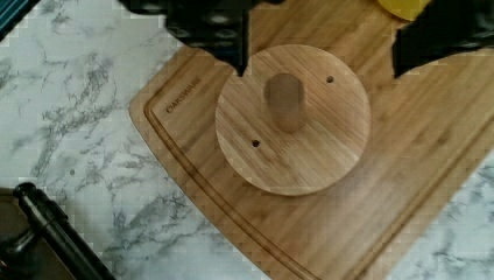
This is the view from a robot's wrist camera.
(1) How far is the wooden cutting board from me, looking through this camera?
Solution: ~0.334 metres
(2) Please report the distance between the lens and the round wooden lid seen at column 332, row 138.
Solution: ~0.320 metres
